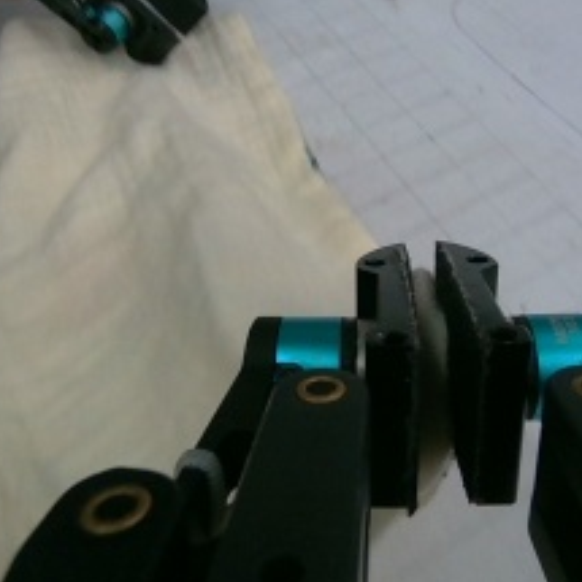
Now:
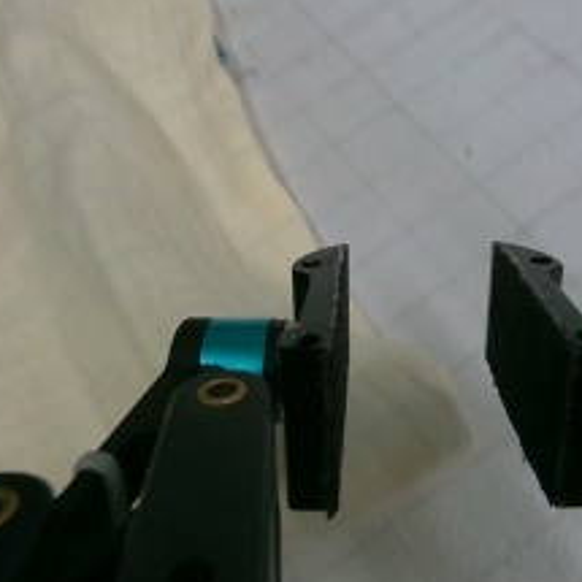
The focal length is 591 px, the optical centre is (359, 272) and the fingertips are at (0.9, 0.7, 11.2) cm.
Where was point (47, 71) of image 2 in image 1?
[164, 158]
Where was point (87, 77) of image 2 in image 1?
[199, 162]
